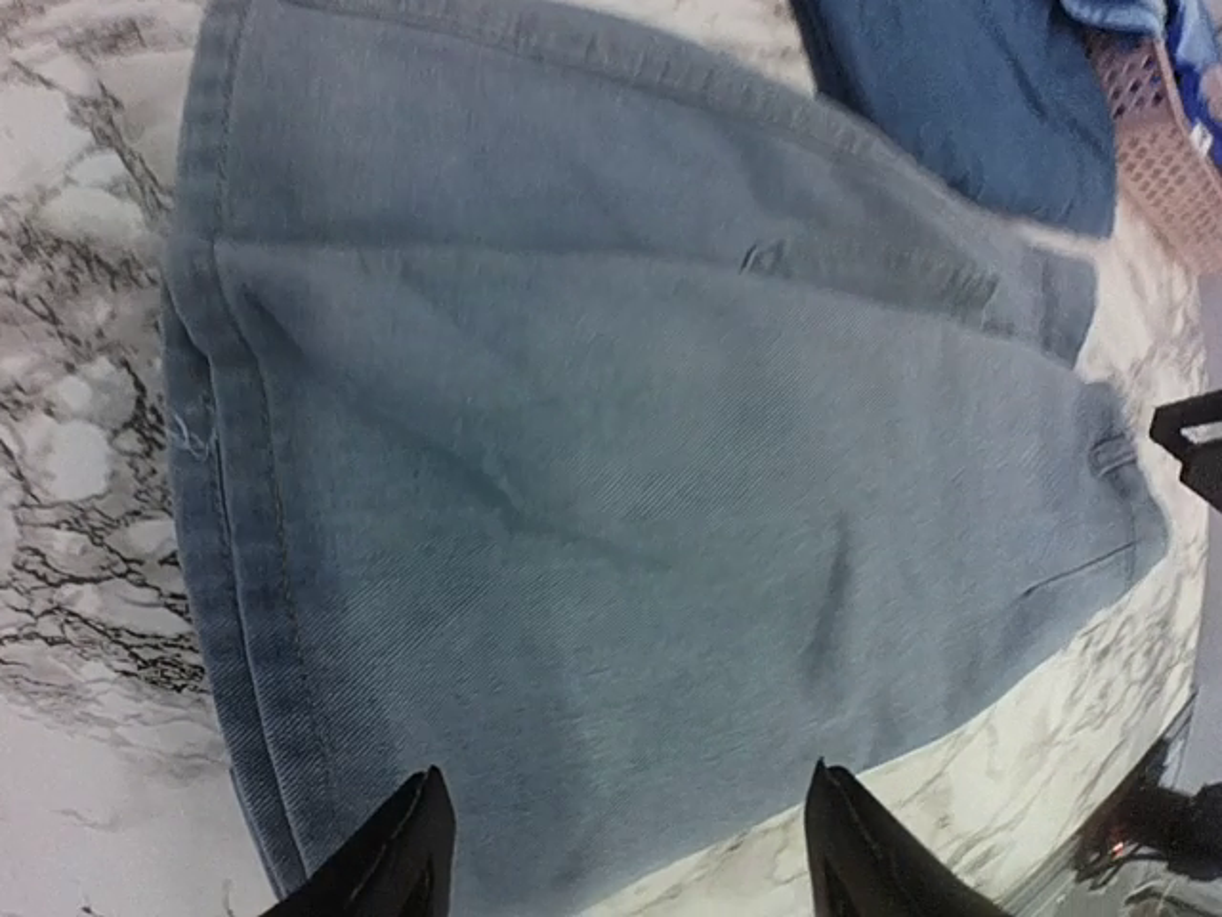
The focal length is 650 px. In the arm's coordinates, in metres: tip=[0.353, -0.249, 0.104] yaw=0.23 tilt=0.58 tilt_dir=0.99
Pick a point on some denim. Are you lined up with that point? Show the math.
Denim: at (642, 457)
Going straight down, the gripper lands at: (496, 654)
Error right in the picture ≈ 0.044 m
Error up in the picture ≈ 0.053 m
Picture right, in the arm's axes = (cos(yaw), sin(yaw)) = (cos(0.23), sin(0.23)) = (0.974, 0.228)
Picture up, in the arm's axes = (-sin(yaw), cos(yaw)) = (-0.228, 0.974)
Move = error right * picture right + error up * picture up = 0.044 * (0.974, 0.228) + 0.053 * (-0.228, 0.974) = (0.031, 0.062) m
New position = tip + move = (0.353, -0.249) + (0.031, 0.062) = (0.384, -0.187) m
Length of the move = sqrt(0.031^2 + 0.062^2) = 0.069 m
Lined up (within 0.02 m)? 0.069 >= 0.02, so no
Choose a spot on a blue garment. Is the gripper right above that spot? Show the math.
Blue garment: at (982, 86)
Going straight down, the gripper lands at: (496, 654)
Error right in the picture ≈ 0.228 m
Error up in the picture ≈ 0.231 m
Picture right, in the arm's axes = (cos(yaw), sin(yaw)) = (cos(0.23), sin(0.23)) = (0.974, 0.228)
Picture up, in the arm's axes = (-sin(yaw), cos(yaw)) = (-0.228, 0.974)
Move = error right * picture right + error up * picture up = 0.228 * (0.974, 0.228) + 0.231 * (-0.228, 0.974) = (0.169, 0.277) m
New position = tip + move = (0.353, -0.249) + (0.169, 0.277) = (0.522, 0.028) m
Length of the move = sqrt(0.169^2 + 0.277^2) = 0.324 m
Lined up (within 0.02 m)? 0.324 >= 0.02, so no
